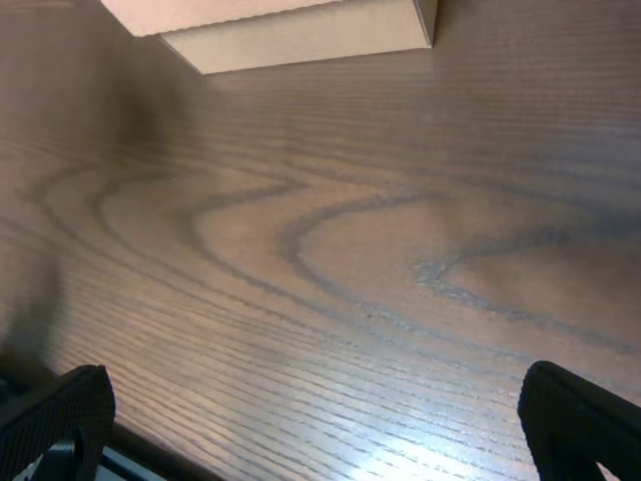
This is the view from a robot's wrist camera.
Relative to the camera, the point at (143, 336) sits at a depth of 32.9 centimeters.
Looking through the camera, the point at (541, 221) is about 23.1 centimeters away.
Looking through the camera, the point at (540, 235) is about 23.0 centimeters away.
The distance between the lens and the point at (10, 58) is 50.7 centimeters.
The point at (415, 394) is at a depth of 23.9 centimeters.
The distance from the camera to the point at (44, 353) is 37.3 centimeters.
